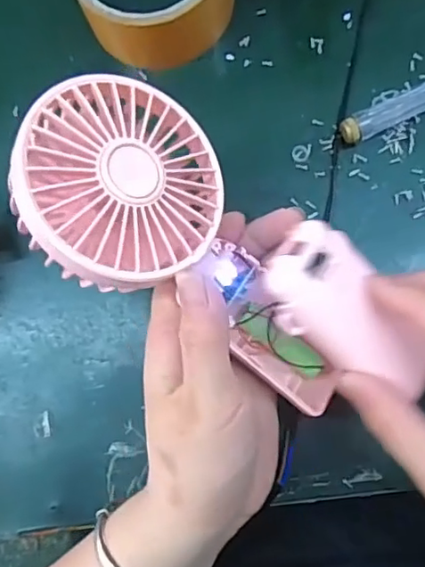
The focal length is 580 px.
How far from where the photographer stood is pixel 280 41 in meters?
0.354

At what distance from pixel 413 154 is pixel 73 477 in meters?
0.270

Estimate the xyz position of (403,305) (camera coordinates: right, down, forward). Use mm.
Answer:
(80, 10, 241)

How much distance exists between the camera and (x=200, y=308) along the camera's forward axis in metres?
0.232

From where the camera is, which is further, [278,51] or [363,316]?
[278,51]

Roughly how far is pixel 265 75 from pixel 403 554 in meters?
0.284

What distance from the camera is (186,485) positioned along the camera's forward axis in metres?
0.248

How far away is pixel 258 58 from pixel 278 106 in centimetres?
3.2

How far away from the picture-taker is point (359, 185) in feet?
1.110

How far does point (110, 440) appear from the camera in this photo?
333 millimetres

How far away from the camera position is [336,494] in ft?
1.040

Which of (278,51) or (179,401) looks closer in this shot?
(179,401)

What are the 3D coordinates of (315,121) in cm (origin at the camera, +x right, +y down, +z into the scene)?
(6.1, -9.4, 34.5)

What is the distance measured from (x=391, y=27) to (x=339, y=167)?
0.290 feet

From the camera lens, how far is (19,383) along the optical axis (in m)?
0.342

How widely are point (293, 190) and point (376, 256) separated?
6.1cm

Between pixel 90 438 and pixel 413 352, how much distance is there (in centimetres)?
18.7

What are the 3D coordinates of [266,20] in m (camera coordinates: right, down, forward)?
(0.033, -0.156, 0.356)

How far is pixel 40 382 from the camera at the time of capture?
0.341 metres

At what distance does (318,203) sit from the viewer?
33.8 centimetres
